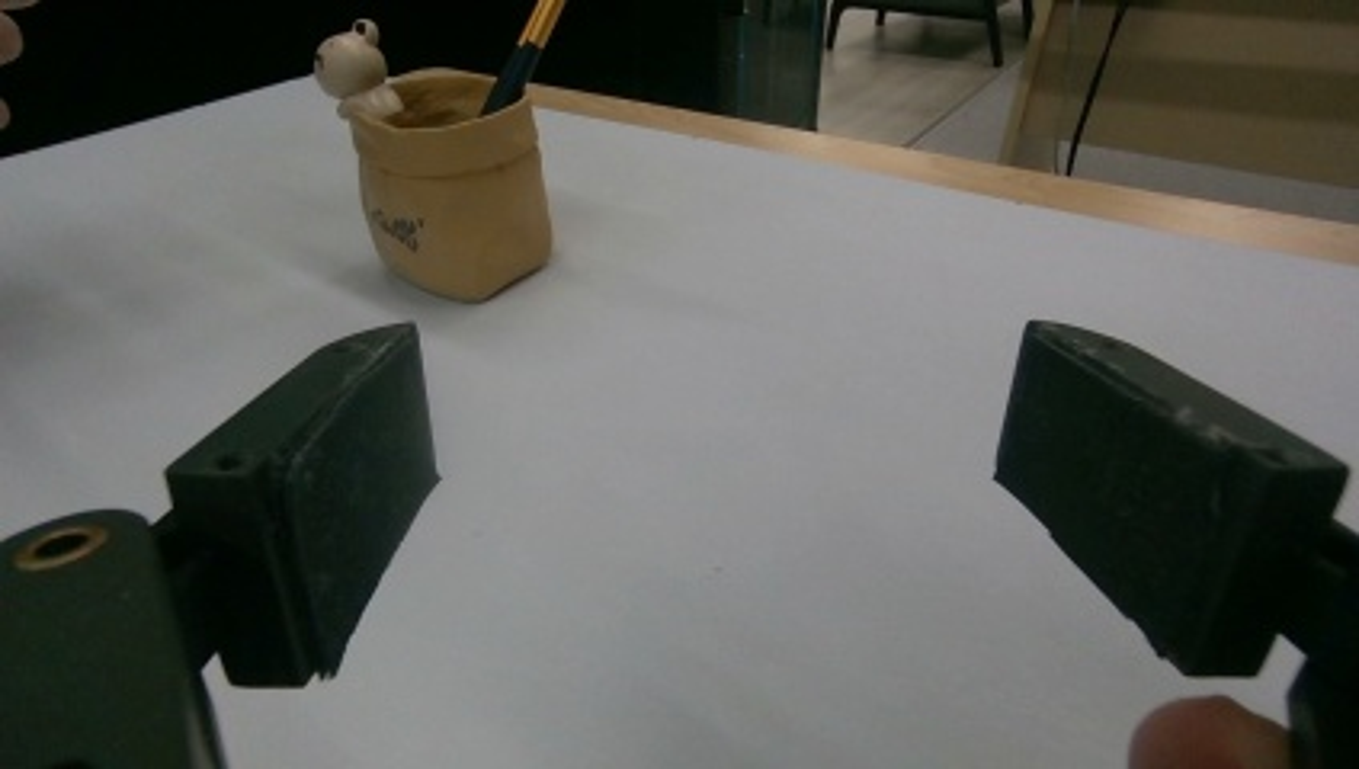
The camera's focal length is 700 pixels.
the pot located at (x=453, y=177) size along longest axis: 105 mm
